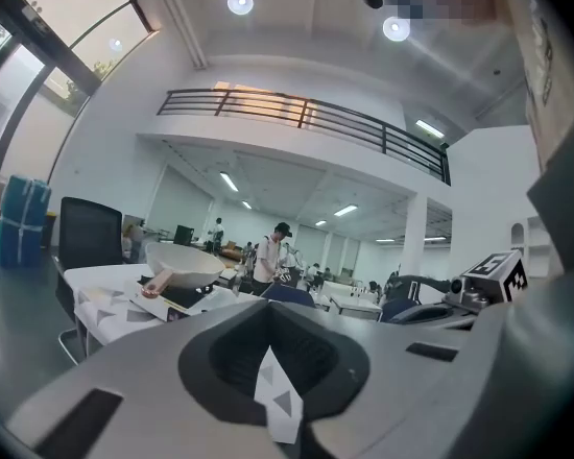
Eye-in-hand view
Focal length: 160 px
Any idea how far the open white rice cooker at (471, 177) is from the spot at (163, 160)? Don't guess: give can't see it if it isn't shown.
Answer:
can't see it
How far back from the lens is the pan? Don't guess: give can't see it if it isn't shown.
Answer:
0.62m
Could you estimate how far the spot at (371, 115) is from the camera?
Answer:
2.57m
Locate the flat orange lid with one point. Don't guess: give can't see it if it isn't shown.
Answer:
can't see it
